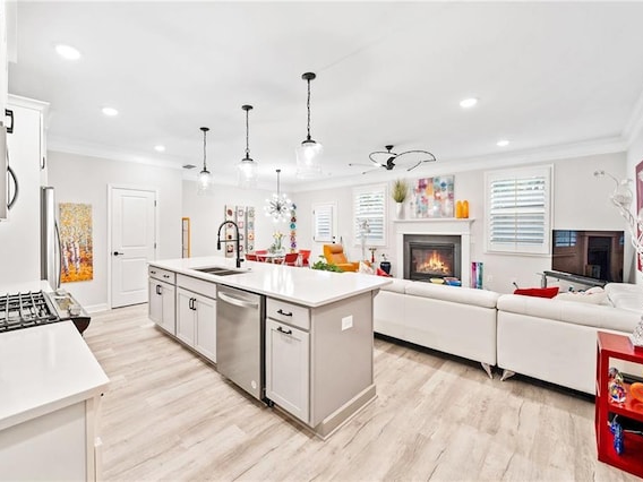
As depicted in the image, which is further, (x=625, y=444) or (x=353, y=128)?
(x=353, y=128)

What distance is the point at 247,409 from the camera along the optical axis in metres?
2.29

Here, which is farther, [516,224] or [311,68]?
[516,224]

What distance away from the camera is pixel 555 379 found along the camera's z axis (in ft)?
8.48

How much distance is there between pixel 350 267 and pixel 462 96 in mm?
3219

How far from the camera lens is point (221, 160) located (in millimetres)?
5850

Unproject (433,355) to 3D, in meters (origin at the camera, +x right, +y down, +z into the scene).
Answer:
(1.17, 1.22, 3.32)

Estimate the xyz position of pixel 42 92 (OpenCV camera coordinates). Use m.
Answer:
(-2.76, -1.47, 2.88)

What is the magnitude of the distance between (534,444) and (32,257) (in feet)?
12.3

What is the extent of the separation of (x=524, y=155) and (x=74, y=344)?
21.0ft

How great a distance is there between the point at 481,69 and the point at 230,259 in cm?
342

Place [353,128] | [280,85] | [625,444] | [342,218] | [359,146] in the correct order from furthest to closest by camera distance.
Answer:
1. [342,218]
2. [359,146]
3. [353,128]
4. [280,85]
5. [625,444]

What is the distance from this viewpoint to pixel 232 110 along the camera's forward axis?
340 cm

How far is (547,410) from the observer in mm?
2389

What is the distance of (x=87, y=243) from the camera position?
4666 mm

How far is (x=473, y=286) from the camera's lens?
19.4ft

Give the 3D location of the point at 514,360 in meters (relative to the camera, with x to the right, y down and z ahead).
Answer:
(1.65, 1.03, 2.73)

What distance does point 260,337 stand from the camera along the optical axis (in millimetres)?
2229

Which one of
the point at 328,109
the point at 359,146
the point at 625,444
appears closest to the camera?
the point at 625,444

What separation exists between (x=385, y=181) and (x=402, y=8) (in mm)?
5387

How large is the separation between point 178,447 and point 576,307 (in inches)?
119

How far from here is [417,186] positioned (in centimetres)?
665

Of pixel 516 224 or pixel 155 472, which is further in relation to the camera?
pixel 516 224
